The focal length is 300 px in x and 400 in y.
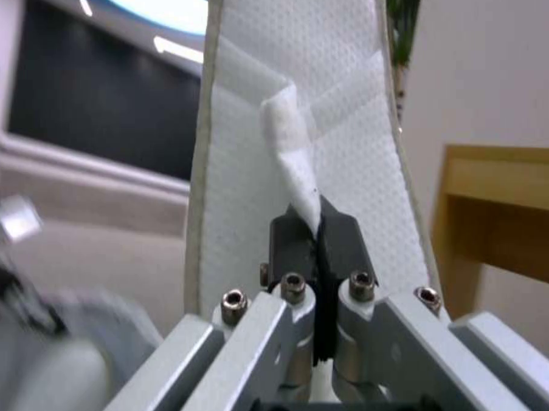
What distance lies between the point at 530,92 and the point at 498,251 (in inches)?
20.47

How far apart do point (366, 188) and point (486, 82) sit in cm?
138.5

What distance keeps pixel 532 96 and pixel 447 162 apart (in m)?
0.654

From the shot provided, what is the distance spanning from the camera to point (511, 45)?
112.9 centimetres

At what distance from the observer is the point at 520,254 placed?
872 mm

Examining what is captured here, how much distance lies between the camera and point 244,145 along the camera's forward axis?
0.159 m

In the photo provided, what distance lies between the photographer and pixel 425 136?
1391 mm

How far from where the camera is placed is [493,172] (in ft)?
2.207

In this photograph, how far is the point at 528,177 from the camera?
0.618m

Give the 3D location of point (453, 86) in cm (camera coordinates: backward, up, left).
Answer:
(-131.6, 40.5, -81.4)

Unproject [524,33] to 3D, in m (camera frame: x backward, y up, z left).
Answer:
(-1.088, 0.488, -0.941)

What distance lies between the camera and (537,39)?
1057 mm

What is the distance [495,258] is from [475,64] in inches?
26.60

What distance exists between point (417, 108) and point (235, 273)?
1525 mm

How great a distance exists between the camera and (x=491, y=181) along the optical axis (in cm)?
69.1

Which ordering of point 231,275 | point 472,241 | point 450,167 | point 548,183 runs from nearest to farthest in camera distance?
point 231,275, point 548,183, point 450,167, point 472,241

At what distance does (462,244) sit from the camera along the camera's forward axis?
954 millimetres

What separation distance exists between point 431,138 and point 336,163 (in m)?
1.421

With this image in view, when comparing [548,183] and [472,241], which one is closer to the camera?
[548,183]

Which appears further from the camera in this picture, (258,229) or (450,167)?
(450,167)

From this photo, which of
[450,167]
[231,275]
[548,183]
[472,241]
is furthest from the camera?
[472,241]

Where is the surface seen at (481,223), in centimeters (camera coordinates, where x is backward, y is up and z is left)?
(-94.4, -4.5, -67.8)

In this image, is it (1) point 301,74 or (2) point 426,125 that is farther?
(2) point 426,125
